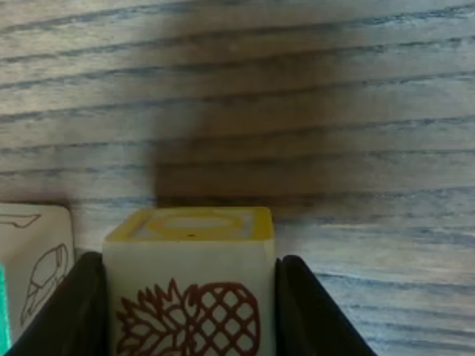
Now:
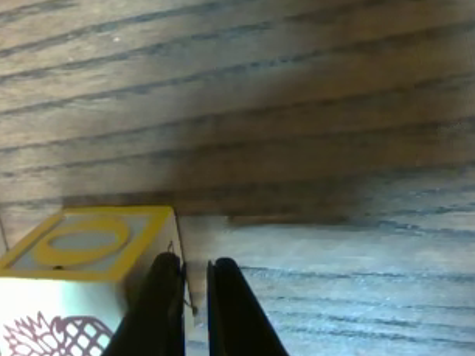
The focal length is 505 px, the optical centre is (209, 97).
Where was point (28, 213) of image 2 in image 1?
[105, 211]
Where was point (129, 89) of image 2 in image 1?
[238, 95]
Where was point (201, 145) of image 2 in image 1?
[300, 153]
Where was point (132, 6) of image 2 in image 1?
[254, 18]
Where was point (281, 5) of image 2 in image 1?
[396, 32]
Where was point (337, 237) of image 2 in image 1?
[418, 248]
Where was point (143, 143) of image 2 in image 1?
[242, 148]
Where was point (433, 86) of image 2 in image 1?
out of view
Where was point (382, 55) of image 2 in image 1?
out of view
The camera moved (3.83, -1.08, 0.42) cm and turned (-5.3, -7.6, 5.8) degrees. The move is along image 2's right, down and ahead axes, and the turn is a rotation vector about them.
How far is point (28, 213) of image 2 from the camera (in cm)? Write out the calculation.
Match in image 1: (105, 211)
Lens distortion: small
With the camera's turn undone = (105, 211) rotated by (5.3, 7.6, -5.8) degrees = (184, 168)
Parallax in x = 184 - 28 = 156 px
Pixels from centre = 184 - 209 = -25 px
Depth = (focal length × move right - pixels from centre × move ahead) / parallax = (505 × 3.83 - (-25) × 0.42) / 156 = (1934.15 - (-10.5)) / 156 = 1944.65 / 156 = 12.5 cm
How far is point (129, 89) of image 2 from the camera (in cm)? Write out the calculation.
Match in image 1: (238, 95)
Lens distortion: small
With the camera's turn undone = (238, 95) rotated by (5.3, 7.6, -5.8) degrees = (304, 41)
Parallax in x = 304 - 129 = 175 px
Pixels from centre = 304 - 209 = 95 px
Depth = (focal length × move right - pixels from centre × move ahead) / parallax = (505 × 3.83 - 95 × 0.42) / 175 = (1934.15 - 39.9) / 175 = 1894.25 / 175 = 10.8 cm
